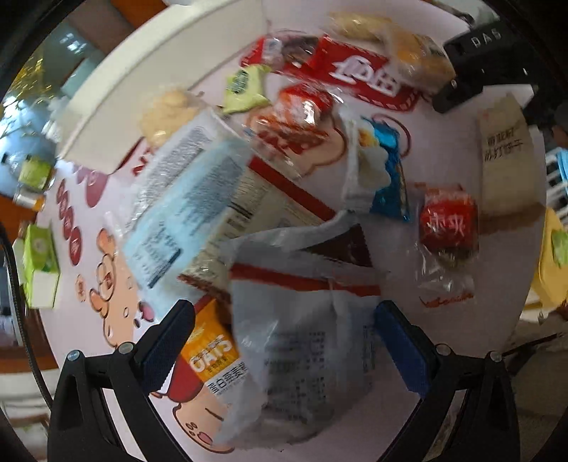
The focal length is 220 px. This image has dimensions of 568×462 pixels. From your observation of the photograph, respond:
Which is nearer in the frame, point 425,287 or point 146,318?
point 425,287

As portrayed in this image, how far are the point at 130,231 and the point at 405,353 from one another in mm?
192

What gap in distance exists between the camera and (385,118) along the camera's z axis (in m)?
0.144

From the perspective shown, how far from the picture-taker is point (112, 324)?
0.567 ft

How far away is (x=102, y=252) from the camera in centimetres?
19.1

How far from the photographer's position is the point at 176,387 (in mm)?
146

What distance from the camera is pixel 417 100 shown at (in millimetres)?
140

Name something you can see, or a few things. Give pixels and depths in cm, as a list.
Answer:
- round worktop [448,152]: 12.8 cm

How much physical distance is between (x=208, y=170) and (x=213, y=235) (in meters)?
0.048

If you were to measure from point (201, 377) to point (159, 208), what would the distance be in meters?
0.123

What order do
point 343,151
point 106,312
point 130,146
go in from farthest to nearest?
point 130,146
point 106,312
point 343,151

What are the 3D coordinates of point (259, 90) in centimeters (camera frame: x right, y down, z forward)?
(-2.0, -13.1, 15.7)

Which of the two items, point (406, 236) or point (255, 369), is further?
point (406, 236)

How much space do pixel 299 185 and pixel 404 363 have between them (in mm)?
126

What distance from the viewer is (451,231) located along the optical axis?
9.8 cm

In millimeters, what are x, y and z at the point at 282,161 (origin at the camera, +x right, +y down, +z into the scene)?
(0, -59, 156)

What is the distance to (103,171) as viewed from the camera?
19.2 centimetres

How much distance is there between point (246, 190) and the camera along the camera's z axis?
0.387 ft
